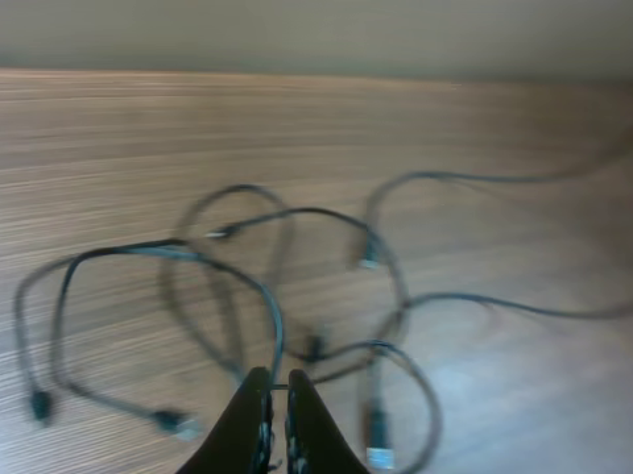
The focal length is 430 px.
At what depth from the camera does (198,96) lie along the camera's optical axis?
1.332ft

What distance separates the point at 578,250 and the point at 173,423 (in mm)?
478

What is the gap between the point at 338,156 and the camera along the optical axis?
0.441 metres

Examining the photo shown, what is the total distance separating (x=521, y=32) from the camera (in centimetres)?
55.1

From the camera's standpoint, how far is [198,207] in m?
0.356

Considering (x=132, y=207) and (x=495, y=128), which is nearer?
(x=132, y=207)

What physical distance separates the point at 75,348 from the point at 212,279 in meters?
0.107

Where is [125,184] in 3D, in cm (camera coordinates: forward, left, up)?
(33.9, 15.6, 4.3)

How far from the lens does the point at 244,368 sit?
313mm

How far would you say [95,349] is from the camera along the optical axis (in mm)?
279

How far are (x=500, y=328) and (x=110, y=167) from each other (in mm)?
384

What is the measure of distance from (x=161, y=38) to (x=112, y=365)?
11.42 inches

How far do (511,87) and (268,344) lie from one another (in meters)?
0.517

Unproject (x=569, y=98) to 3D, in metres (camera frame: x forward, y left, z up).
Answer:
(0.668, -0.377, 0.209)

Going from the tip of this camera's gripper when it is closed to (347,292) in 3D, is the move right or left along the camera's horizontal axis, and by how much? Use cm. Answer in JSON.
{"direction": "right", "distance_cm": 3.5}

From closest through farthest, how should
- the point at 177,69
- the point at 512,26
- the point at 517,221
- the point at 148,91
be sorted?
the point at 148,91 → the point at 177,69 → the point at 517,221 → the point at 512,26

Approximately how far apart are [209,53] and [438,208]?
0.932 feet

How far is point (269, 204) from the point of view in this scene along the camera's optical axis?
38.4cm

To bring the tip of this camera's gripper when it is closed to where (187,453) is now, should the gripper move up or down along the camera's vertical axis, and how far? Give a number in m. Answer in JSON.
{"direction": "down", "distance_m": 0.109}

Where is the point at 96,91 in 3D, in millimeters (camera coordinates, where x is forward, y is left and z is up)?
(366, 196, 130)

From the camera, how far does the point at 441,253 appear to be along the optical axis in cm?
43.5

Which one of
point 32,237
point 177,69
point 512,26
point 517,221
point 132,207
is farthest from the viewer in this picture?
point 512,26

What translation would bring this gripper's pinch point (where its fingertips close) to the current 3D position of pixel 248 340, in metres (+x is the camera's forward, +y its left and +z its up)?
(0.228, 0.044, -0.045)

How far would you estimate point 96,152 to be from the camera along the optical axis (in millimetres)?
341

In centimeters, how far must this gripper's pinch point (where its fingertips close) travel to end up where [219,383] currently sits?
22.7

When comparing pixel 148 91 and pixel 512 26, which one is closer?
pixel 148 91
